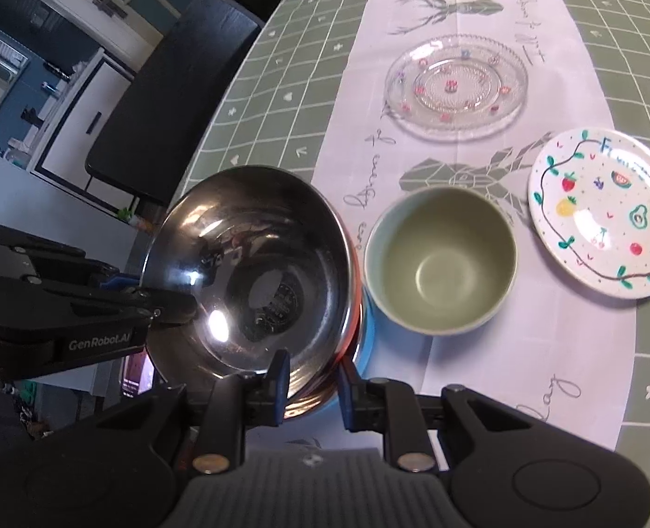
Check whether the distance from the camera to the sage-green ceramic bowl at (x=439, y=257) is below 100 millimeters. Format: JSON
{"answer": false}

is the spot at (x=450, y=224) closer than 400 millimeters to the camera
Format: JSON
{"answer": true}

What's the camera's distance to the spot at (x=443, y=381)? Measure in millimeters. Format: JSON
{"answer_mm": 229}

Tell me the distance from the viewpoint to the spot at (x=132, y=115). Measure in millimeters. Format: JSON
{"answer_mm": 438}

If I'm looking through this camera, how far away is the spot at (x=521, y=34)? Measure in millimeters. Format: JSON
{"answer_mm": 295}

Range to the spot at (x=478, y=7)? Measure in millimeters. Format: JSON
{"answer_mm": 338}

